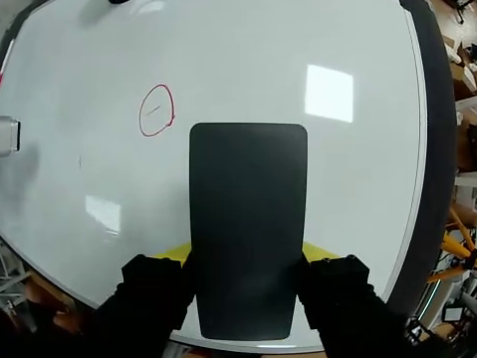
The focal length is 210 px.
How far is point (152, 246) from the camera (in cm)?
21.7
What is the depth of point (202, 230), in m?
0.09
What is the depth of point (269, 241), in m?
0.09
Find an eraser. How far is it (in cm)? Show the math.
Location: (247, 214)
Endpoints: (191, 231), (303, 231)
Apparent size = 303 − 191 = 112 px
Real size ≈ 4.9 cm
Distance from the camera = focal length × real size / apparent size = 210 × 4.9 / 112 = 9.2 cm
